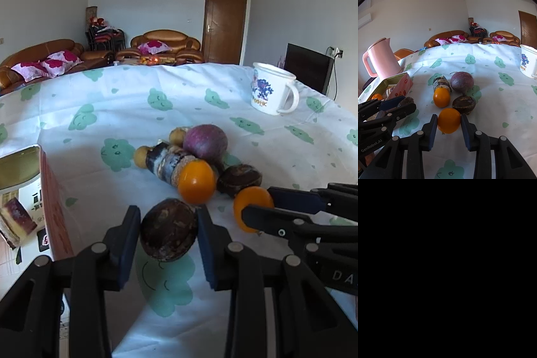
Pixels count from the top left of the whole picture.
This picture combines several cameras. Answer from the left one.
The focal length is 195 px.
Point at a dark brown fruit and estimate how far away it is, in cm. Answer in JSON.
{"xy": [169, 230], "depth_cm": 10.3}
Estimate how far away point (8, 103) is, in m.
0.268
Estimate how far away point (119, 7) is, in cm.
314.4
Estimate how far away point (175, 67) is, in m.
0.398
